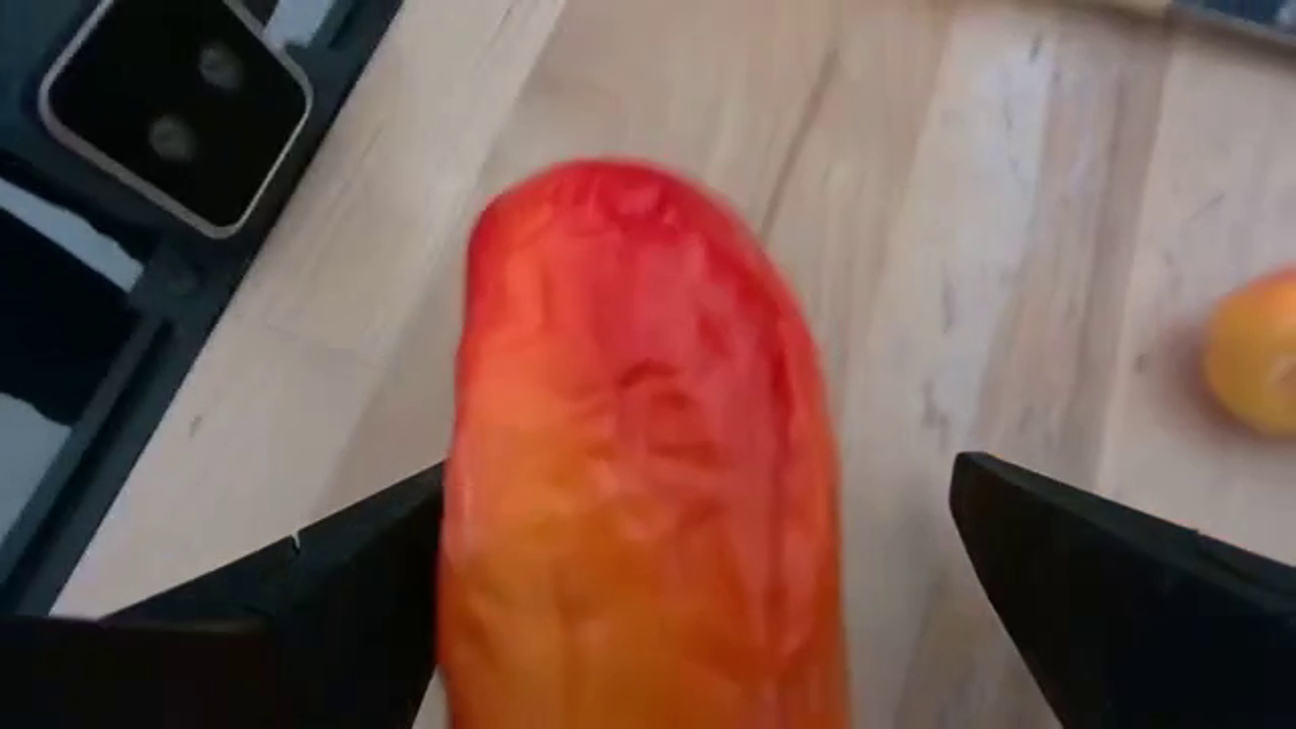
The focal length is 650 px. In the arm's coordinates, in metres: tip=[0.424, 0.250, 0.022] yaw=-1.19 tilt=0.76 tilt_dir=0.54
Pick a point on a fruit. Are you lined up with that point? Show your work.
Fruit: at (649, 466)
Spot straight below the gripper: (713, 477)
Gap right in the image ≈ -0.006 m
Gap up in the image ≈ -0.006 m
Image right, in the arm's axes = (cos(yaw), sin(yaw)) = (cos(-1.19), sin(-1.19)) = (0.372, -0.928)
Image up, in the arm's axes = (-sin(yaw), cos(yaw)) = (0.928, 0.372)
Move = gap right × image right + gap up × image up = -0.006 × (0.372, -0.928) + (-0.006) × (0.928, 0.372) = (-0.008, 0.003) m
Target = tip + move = (0.424, 0.250) + (-0.008, 0.003) = (0.416, 0.253) m
Distance to move = √((-0.008)² + 0.003²) = 0.009 m
Lined up (within 0.02 m)? 0.009 < 0.02, so yes
